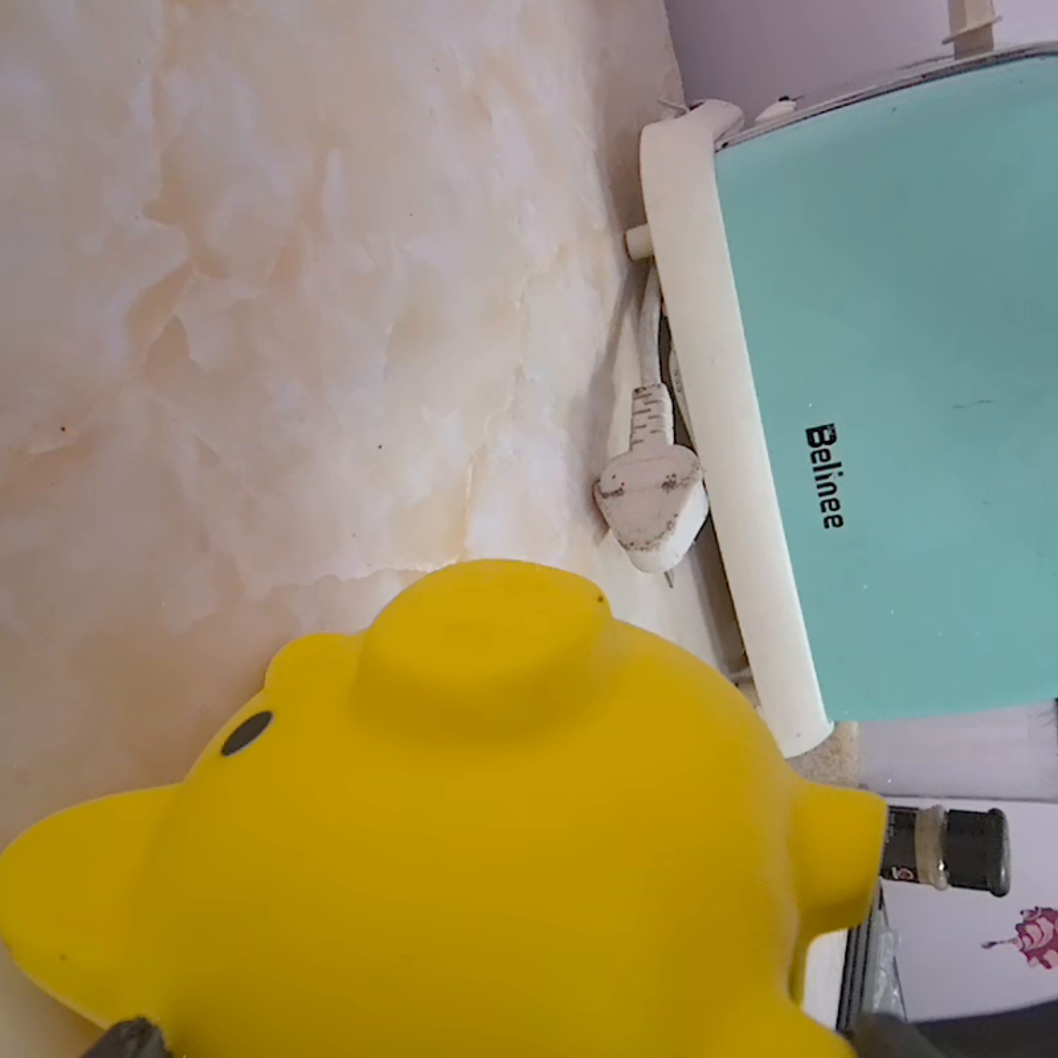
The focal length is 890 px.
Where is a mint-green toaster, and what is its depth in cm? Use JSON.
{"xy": [930, 253], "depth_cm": 33.6}
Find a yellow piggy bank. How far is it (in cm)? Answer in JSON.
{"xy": [462, 910], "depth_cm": 9.4}
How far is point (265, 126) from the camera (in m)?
0.188
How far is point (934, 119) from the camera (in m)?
0.330
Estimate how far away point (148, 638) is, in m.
0.148
